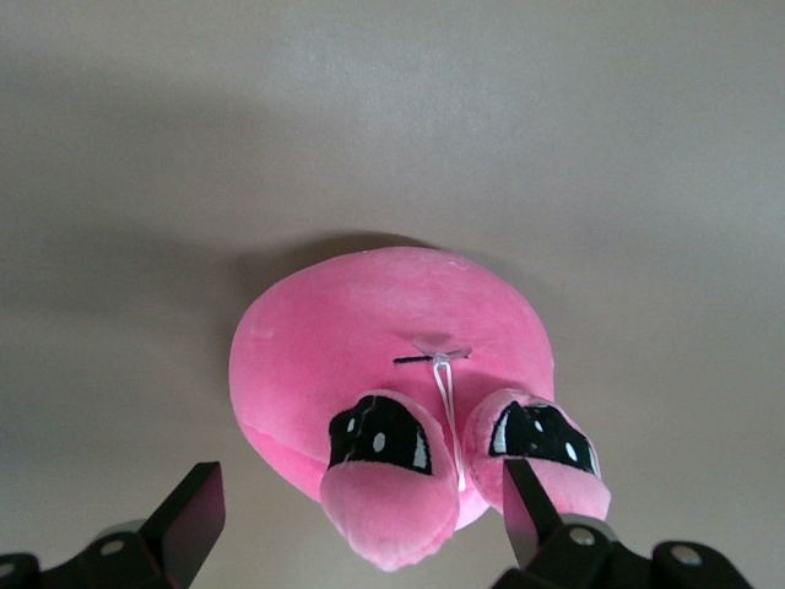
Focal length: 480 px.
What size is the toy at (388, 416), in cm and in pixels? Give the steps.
Real size ≈ 15.5 cm
Opposite edges: (267, 461), (551, 357)
Size in the image = sqrt((551 - 267)^2 + (461 - 357)^2) = 302 px
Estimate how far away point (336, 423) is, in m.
0.184
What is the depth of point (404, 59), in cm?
27.3
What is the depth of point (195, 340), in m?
0.313
